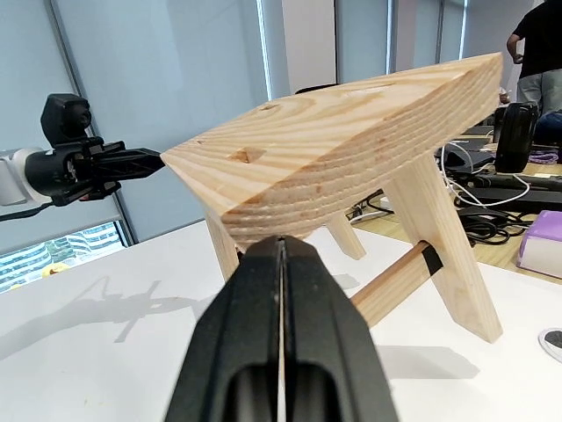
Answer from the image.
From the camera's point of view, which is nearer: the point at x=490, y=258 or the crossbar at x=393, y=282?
the crossbar at x=393, y=282

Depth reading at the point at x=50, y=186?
28 centimeters

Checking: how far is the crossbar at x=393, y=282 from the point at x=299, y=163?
12 centimeters

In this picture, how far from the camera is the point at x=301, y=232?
11 centimeters

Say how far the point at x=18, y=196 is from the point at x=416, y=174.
38 centimeters

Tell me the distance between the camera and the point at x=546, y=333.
30 centimeters

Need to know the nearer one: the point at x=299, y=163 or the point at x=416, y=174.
the point at x=299, y=163

